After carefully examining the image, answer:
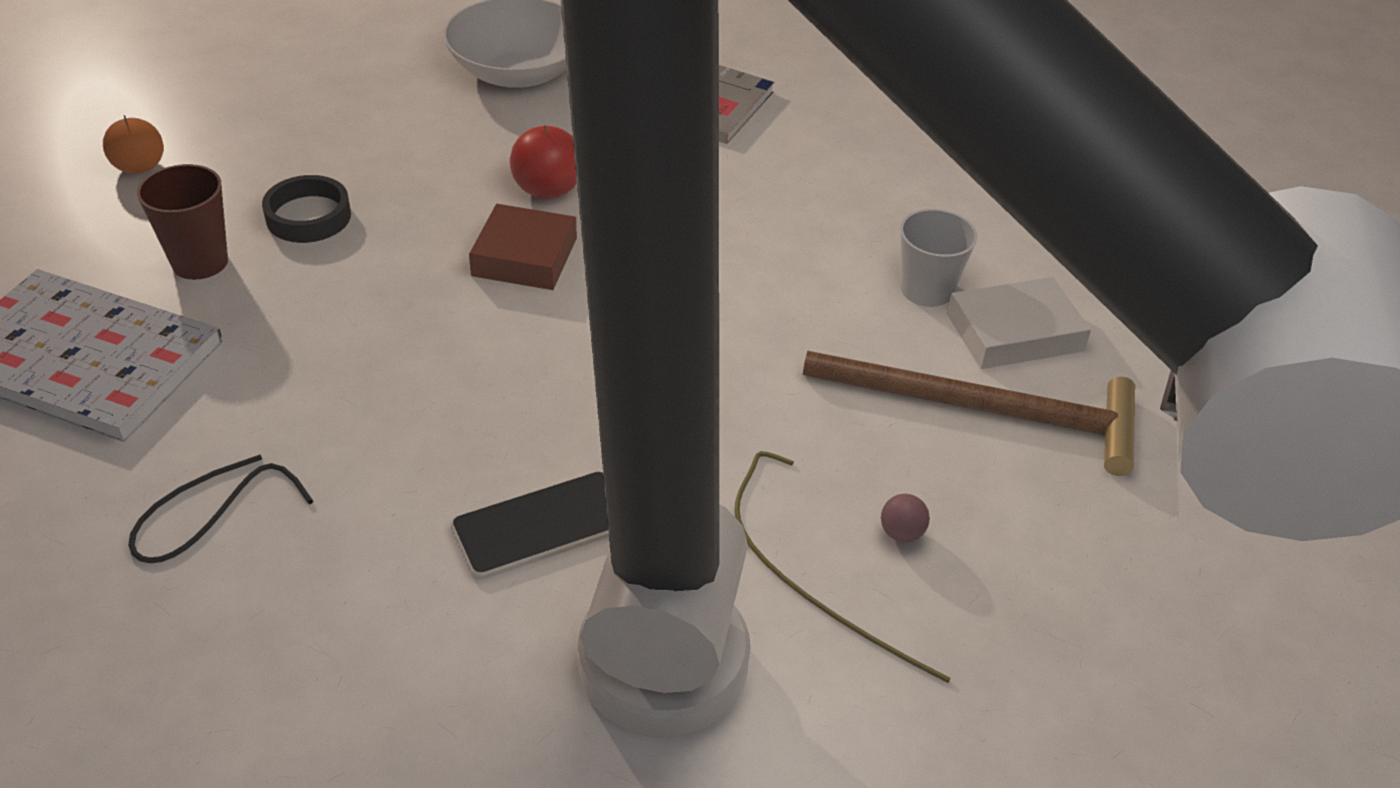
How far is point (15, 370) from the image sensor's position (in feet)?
4.168

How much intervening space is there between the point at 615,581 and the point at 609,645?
5.1 cm

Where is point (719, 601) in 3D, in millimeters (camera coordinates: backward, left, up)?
(-982, -14, -151)

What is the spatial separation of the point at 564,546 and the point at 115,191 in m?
0.729

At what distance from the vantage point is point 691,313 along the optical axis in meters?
0.787

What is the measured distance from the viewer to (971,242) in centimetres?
139.4

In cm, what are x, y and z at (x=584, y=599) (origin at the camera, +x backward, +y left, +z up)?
(-113.4, 9.7, -17.3)

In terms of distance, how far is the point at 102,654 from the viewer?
1075 mm

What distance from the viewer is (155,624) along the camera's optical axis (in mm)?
1098

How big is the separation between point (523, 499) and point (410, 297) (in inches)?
12.33

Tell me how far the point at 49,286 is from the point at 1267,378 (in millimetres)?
1215

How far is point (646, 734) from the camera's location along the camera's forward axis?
40.91 inches

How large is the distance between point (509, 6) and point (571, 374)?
651 mm

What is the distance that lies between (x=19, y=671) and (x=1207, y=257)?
0.944 metres

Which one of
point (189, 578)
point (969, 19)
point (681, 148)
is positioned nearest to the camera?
point (969, 19)

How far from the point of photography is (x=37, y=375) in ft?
4.156

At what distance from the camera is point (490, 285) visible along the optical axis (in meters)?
1.417

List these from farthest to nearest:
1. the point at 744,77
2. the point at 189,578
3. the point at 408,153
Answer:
the point at 744,77
the point at 408,153
the point at 189,578

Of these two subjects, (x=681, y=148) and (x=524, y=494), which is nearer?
(x=681, y=148)

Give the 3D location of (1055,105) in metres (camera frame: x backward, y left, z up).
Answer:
(-0.546, -0.144, 0.117)

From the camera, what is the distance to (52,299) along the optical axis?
1343mm

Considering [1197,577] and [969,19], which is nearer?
[969,19]

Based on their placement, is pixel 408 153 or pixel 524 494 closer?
pixel 524 494
